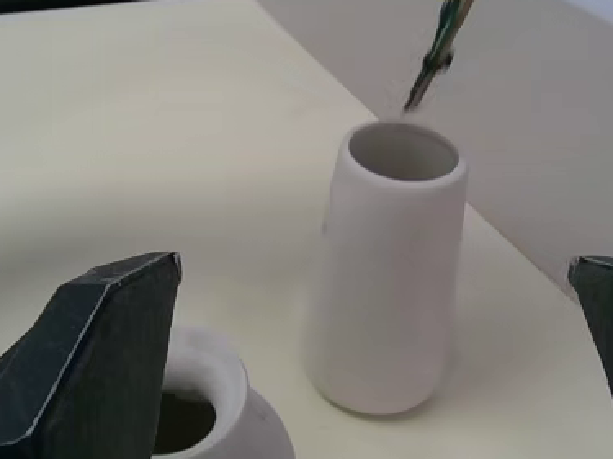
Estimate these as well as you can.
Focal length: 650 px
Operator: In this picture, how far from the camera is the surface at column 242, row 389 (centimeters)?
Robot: The surface at column 242, row 389 sits about 18.5 centimeters away.
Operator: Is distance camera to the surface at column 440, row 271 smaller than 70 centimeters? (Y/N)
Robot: Y
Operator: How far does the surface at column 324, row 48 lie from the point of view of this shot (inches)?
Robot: Looks like 27.5 inches.
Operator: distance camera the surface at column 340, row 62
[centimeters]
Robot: That's 67.1 centimeters.
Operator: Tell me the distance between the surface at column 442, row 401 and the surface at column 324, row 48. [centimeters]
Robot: They're about 45.8 centimeters apart.
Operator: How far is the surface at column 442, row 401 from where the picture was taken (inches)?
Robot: Somewhere near 13.7 inches.
